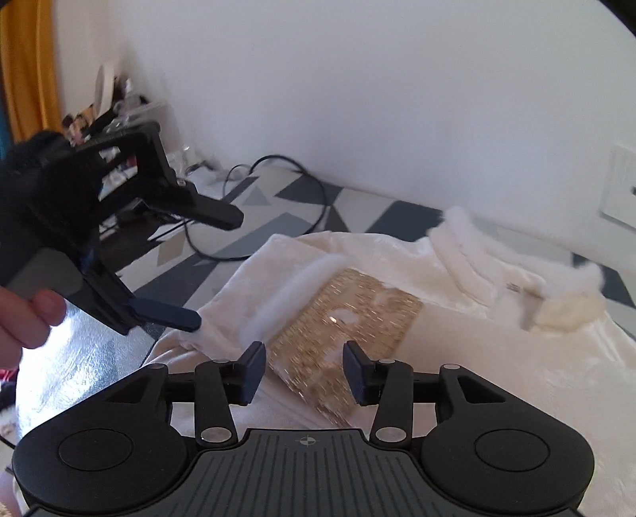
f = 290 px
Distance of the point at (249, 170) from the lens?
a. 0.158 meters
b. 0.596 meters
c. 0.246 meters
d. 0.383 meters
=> b.
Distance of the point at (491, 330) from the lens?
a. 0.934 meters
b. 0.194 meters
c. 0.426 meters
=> b.
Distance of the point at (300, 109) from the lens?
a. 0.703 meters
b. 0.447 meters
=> b.
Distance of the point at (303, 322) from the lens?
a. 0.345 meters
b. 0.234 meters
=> b.
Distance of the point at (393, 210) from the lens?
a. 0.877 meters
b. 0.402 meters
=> b.
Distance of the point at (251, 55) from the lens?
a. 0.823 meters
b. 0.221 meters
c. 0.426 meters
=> c.
